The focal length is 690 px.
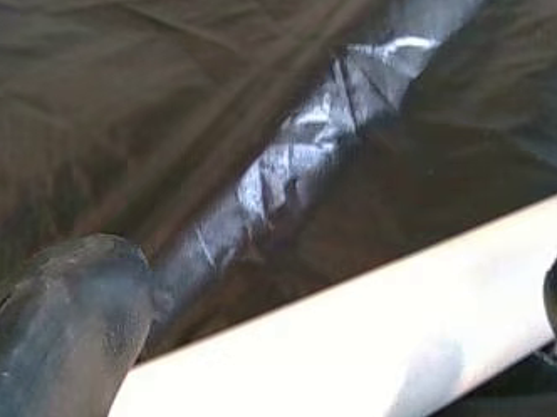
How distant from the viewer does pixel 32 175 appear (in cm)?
21.7

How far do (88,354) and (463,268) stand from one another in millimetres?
97

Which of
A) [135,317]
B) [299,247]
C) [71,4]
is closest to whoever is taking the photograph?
[135,317]

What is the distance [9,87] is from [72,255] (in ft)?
0.584

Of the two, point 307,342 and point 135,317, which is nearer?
point 135,317

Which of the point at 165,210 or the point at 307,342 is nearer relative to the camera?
the point at 307,342

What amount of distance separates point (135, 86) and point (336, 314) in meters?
0.135

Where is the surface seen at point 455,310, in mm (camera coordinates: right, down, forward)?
(38, 22, 146)

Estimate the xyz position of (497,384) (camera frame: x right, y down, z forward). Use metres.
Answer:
(0.049, 0.040, 0.151)

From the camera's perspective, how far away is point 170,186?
20.9cm

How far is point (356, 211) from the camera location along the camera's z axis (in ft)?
0.659

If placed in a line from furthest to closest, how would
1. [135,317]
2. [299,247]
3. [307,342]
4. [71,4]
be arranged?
1. [71,4]
2. [299,247]
3. [307,342]
4. [135,317]

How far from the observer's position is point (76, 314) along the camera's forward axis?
0.077 m

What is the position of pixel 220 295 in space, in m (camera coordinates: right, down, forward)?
(-0.015, 0.023, 0.181)

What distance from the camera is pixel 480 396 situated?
0.151 m

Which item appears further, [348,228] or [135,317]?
[348,228]

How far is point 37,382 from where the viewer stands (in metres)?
0.067

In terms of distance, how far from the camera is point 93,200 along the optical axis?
0.685ft

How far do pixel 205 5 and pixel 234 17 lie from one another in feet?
0.054

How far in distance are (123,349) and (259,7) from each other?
7.66 inches

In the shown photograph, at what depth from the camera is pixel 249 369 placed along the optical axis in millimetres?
133

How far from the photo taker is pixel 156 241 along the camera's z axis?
0.190 m

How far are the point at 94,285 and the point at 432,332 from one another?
0.082 metres
